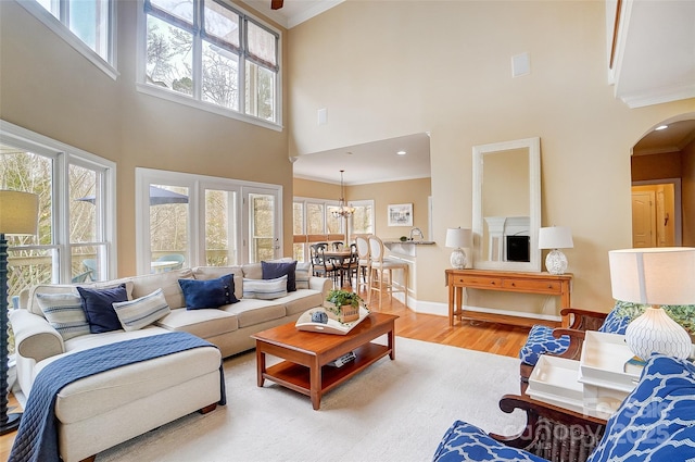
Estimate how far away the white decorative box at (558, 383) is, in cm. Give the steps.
Endpoints: (529, 376), (583, 390)
True size ~ 25.1 cm
Apparent size = sqrt((583 - 529)**2 + (390 - 376)**2) = 56 px
Focal length ~ 330 px
Distance = focal length * true size / apparent size = 330 * 25.1 / 56 = 147.9 cm
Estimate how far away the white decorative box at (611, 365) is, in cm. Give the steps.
Endpoints: (579, 368), (641, 368)
True size ~ 29.3 cm
Apparent size = 641 - 579 = 62 px
Distance = focal length * true size / apparent size = 330 * 29.3 / 62 = 156.0 cm
